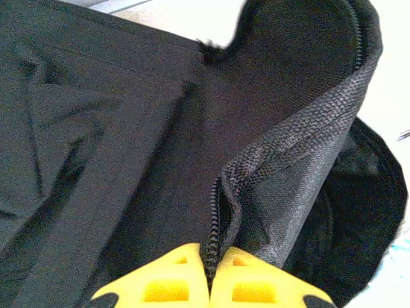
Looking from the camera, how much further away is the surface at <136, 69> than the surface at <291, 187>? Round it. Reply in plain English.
I'd say 0.25 m.
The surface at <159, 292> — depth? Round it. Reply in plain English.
Approximately 0.07 m.
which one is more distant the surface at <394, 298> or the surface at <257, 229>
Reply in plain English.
The surface at <394, 298> lies farther out.
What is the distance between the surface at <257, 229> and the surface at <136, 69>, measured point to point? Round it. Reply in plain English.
I'd say 0.30 m.
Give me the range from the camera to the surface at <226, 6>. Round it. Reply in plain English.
The surface at <226, 6> sits about 0.42 m away.
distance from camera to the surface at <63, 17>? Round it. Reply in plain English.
Roughly 0.36 m from the viewpoint.
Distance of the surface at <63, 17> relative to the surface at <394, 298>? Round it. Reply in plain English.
It's about 0.52 m.
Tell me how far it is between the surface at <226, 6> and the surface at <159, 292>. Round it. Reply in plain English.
It comes to 0.43 m.
